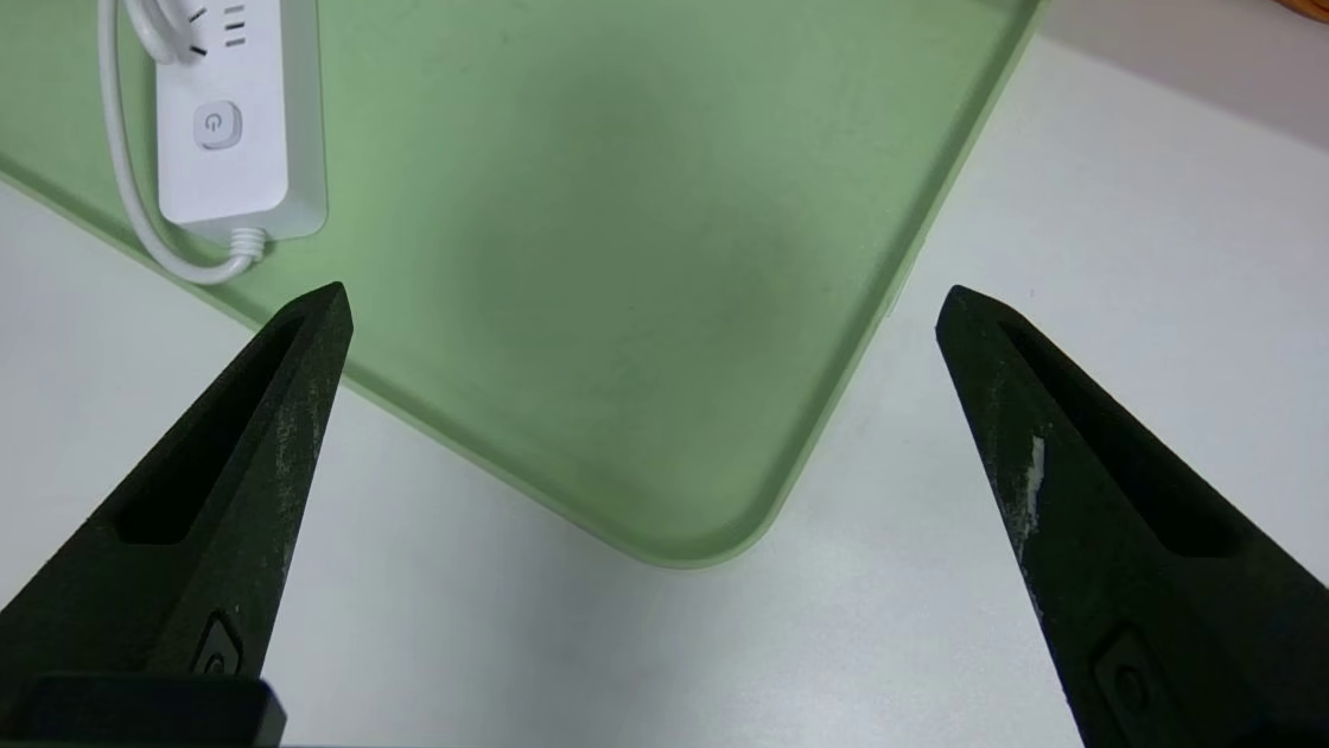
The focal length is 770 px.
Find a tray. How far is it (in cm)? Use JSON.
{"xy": [656, 105], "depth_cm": 27.7}
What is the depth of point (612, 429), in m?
0.264
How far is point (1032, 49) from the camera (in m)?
0.266
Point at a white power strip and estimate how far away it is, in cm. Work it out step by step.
Pixel: (240, 95)
Edges: (156, 82), (318, 75)
Size in pixels = √((318 − 156)² + (82 − 75)²) = 162 px
Real size ≈ 5.5 cm
Distance = focal length × real size ÷ size in pixels = 770 × 5.5 ÷ 162 = 26.1 cm
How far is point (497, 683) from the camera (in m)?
0.260
